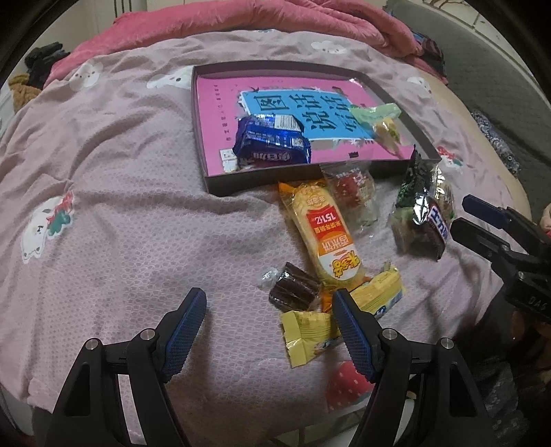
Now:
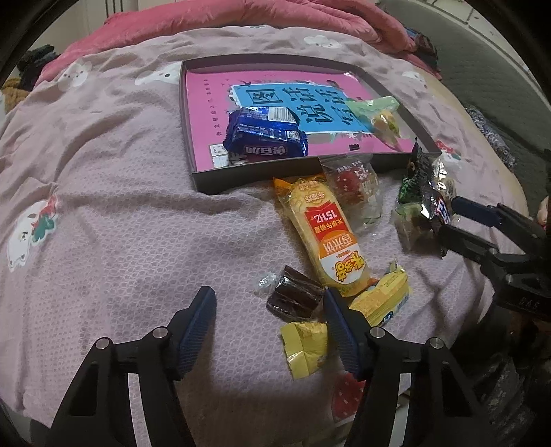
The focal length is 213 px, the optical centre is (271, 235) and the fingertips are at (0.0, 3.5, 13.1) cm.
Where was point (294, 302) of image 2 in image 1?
[293, 295]
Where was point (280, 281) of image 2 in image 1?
[281, 276]
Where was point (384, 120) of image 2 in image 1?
[385, 127]
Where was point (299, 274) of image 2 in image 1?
[298, 270]
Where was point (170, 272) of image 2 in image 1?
[183, 265]
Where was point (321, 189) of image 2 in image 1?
[321, 194]
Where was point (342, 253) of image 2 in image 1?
[339, 252]
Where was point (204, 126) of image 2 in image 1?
[214, 131]
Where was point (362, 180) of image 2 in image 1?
[360, 186]
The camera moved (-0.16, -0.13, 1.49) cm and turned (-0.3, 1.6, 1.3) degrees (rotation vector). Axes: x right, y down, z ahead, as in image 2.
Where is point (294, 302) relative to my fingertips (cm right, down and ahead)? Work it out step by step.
Same point in image 1: (293, 295)
Lens distortion: small
Without the rotation = (293, 295) rotated by (0.3, -1.6, -1.3) degrees = (288, 293)
Parallax in y = 293 - 302 = -9 px, too small to triangulate
Depth: about 11.6 cm
Right of the camera: about 1.3 cm
Down from the camera: about 3.8 cm
Offset = (right, down, depth) - fingertips = (1.3, 3.8, 11.6) - (0.0, 3.5, 13.1) = (1.3, 0.3, -1.5) cm
Between the fingers? yes
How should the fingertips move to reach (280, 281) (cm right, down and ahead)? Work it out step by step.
Same point in image 1: (281, 276)
Lens distortion: small
Without the rotation = (281, 276) rotated by (0.3, -1.6, -1.3) degrees = (276, 275)
Parallax in y = 275 - 281 = -6 px, too small to triangulate
Depth: about 12.0 cm
Right of the camera = (x - centre x) * depth / focal length = (280 - 271) * 12.0 / 213 = 0.5 cm
Down from the camera = (y - centre y) * depth / focal length = (281 - 235) * 12.0 / 213 = 2.6 cm
Offset = (right, down, depth) - fingertips = (0.5, 2.6, 12.0) - (0.0, 3.5, 13.1) = (0.5, -0.9, -1.1) cm
Between the fingers? maybe
